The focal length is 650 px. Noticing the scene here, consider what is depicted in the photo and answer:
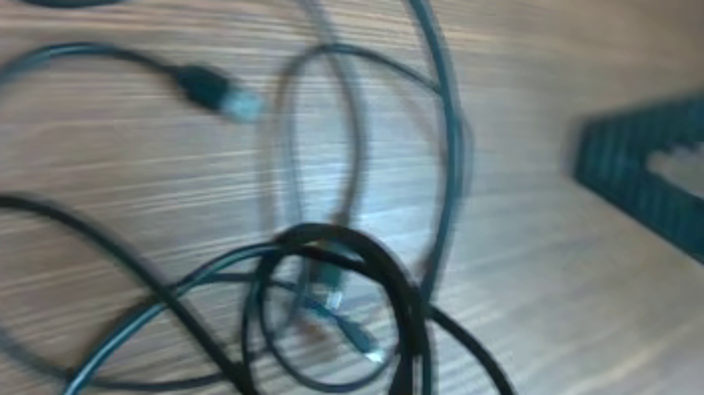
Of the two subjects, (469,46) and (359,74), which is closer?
(359,74)

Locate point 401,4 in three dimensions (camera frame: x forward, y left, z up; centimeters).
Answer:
(33.6, -2.6, 9.7)

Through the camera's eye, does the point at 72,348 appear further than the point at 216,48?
No

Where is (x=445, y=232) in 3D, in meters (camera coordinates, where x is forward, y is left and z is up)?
(0.347, -0.051, -0.019)

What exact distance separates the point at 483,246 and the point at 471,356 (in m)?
0.063

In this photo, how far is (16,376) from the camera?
8.53 inches

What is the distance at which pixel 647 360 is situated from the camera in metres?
0.492

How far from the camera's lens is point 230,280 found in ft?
0.871

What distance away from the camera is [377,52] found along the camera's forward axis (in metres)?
0.324

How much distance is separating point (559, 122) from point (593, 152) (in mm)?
285

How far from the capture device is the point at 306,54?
29.7cm

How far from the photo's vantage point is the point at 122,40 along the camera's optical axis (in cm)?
24.7

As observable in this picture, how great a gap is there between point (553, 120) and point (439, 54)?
0.111 meters

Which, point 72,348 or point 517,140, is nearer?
point 72,348

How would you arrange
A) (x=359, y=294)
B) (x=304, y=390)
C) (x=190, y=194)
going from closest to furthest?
1. (x=190, y=194)
2. (x=304, y=390)
3. (x=359, y=294)

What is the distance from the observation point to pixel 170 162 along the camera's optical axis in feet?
0.834

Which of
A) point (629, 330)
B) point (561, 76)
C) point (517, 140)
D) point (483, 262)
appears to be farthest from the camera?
point (629, 330)

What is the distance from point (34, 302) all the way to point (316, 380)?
0.390ft

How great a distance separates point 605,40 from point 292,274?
318 millimetres

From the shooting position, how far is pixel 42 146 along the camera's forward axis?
0.228 m

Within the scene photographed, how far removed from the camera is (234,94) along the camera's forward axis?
0.271 m

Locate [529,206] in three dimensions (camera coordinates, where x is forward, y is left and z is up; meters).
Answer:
(0.398, -0.112, -0.006)

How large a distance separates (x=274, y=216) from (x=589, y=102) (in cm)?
27.3
